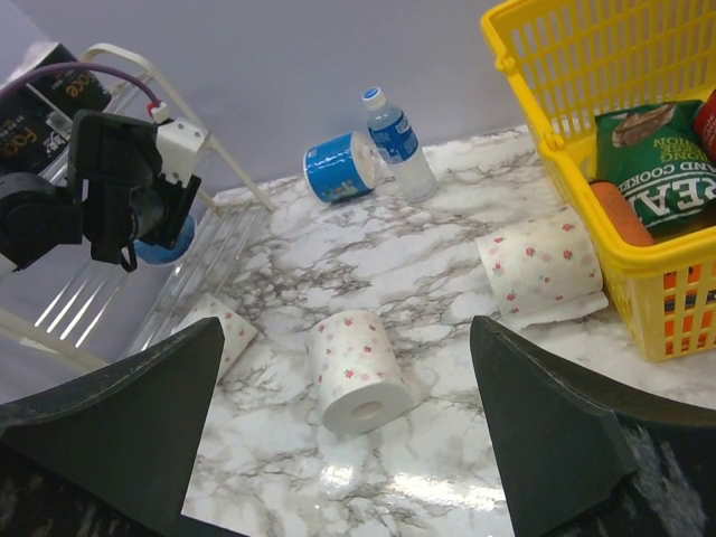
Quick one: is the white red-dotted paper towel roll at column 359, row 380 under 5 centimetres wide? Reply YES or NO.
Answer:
NO.
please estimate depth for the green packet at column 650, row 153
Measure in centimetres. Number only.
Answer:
52.0
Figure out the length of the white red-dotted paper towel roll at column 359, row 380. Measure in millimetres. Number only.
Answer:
149
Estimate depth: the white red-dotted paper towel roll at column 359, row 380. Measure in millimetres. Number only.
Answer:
493
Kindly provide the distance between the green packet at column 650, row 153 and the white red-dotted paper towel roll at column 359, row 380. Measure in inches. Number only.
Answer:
17.2
